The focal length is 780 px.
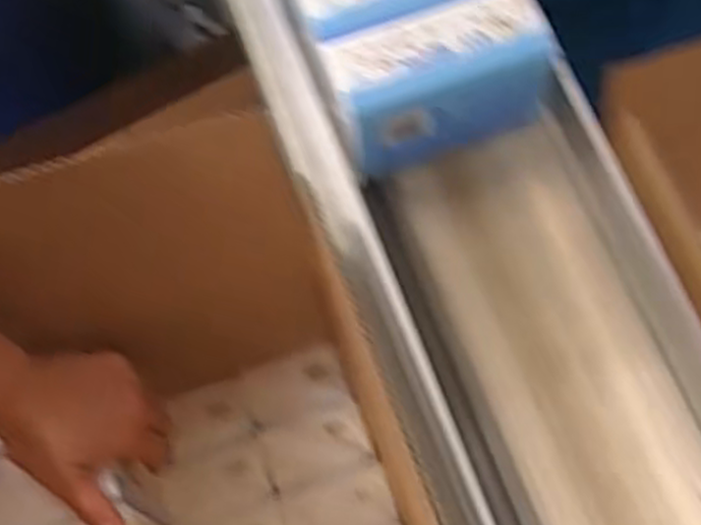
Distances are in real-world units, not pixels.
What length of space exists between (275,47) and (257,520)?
36.1 cm

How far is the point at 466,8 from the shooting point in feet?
1.591

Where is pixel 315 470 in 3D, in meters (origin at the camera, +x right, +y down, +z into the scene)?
(-0.026, 0.170, 0.639)

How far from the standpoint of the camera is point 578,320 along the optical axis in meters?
0.507

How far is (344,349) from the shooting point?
26.21 inches

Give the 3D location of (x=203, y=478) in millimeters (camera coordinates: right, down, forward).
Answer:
(-117, 177, 654)

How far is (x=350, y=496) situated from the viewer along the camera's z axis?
0.627 m

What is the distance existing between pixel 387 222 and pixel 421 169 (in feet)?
0.141

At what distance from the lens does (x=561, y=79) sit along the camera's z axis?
49.0 centimetres

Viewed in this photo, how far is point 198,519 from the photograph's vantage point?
25.18 inches

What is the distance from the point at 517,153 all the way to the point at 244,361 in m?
0.291

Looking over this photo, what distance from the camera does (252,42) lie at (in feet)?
1.997

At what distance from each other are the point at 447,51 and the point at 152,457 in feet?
1.066

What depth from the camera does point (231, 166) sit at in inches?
21.79

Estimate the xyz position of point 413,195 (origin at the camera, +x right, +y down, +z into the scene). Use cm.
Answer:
(4.5, -4.5, 53.6)

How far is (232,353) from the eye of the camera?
0.664 m
